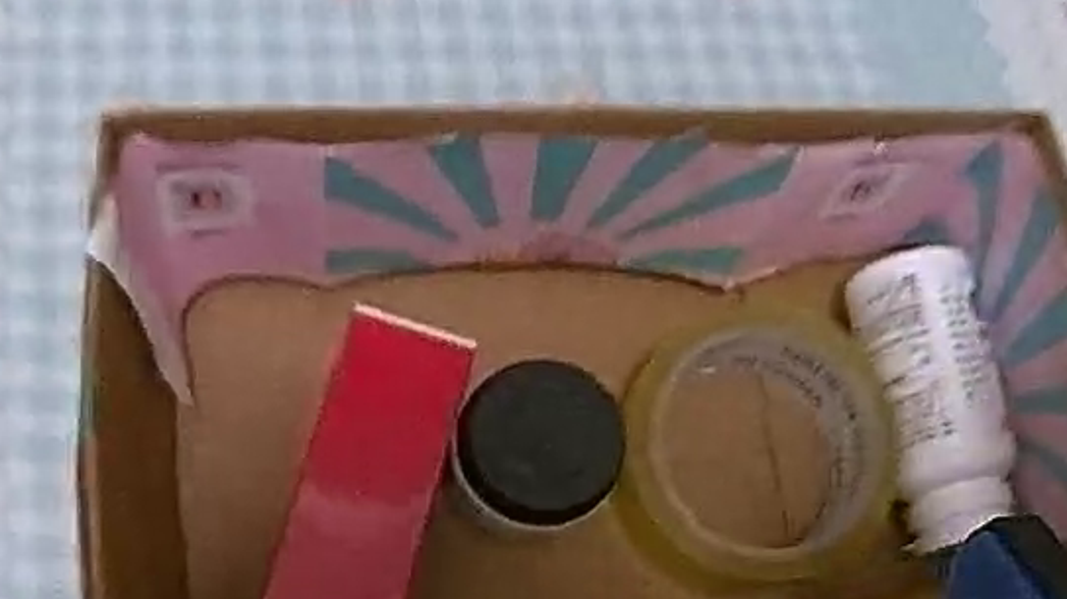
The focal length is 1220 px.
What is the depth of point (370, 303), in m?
0.414
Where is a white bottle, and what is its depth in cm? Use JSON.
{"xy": [926, 389], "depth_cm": 38.8}
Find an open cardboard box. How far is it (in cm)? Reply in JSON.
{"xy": [130, 546], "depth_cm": 31.1}
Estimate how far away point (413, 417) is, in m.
0.363
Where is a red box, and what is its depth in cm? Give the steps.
Position in the image: (360, 507)
Edge pixels: (301, 462), (434, 499)
Size in pixels = sqrt((434 - 301)^2 + (499 - 462)^2) = 138 px
Real size: about 4.1 cm
Distance from the camera = focal length * real size / size in pixels = 1220 * 4.1 / 138 = 36.2 cm
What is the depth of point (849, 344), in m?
0.399
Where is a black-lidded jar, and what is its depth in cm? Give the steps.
Position in the image: (537, 448)
Edge pixels: (456, 444), (625, 444)
Size in pixels = 625 - 456 = 169 px
Real size: about 5.2 cm
Distance from the camera = focal length * real size / size in pixels = 1220 * 5.2 / 169 = 37.5 cm
